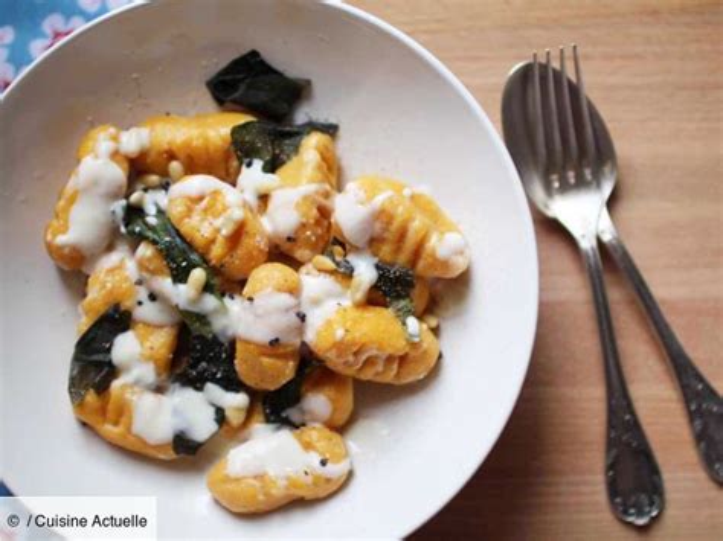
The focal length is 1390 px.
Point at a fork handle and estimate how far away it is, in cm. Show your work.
Position in the image: (621, 421)
Edge pixels: (588, 241), (642, 524)
Span in pixels = sqrt((642 - 588)^2 + (524 - 241)^2) = 288 px
Physical span: about 11.4 cm
Depth = focal length * physical span / span in pixels = 1390 * 11.4 / 288 = 55.0 cm
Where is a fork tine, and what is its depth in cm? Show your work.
Position in the image: (568, 119)
Edge pixels: (562, 48), (574, 180)
Span in pixels = sqrt((574 - 562)^2 + (180 - 48)^2) = 133 px
Physical span: about 5.4 cm
Depth = focal length * physical span / span in pixels = 1390 * 5.4 / 133 = 56.4 cm
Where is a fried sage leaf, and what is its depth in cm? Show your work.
Position in the image: (173, 258)
Edge pixels: (130, 206), (212, 334)
Span in pixels = sqrt((212 - 130)^2 + (334 - 206)^2) = 152 px
Physical span: about 5.8 cm
Depth = focal length * physical span / span in pixels = 1390 * 5.8 / 152 = 53.0 cm
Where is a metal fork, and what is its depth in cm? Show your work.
Position in the image: (580, 211)
Edge pixels: (534, 55), (644, 521)
Span in pixels = sqrt((644 - 534)^2 + (521 - 55)^2) = 479 px
Physical span: about 19.3 cm
Depth = focal length * physical span / span in pixels = 1390 * 19.3 / 479 = 56.0 cm
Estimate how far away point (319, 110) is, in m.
0.551
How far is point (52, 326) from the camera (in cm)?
54.6
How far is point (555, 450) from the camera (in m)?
0.549
